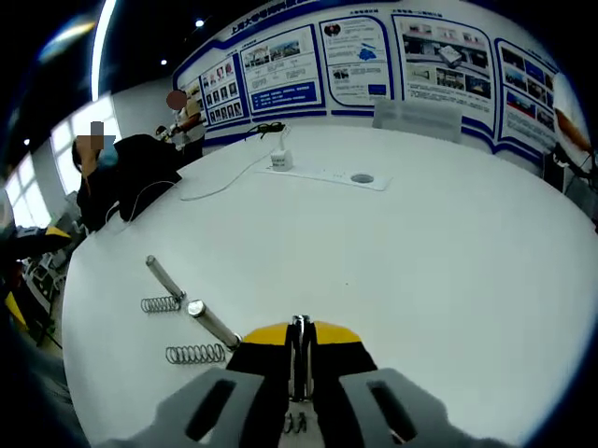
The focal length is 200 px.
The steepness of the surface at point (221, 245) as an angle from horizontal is 0 degrees.
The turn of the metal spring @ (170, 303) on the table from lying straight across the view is 11 degrees.
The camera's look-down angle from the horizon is 35 degrees.
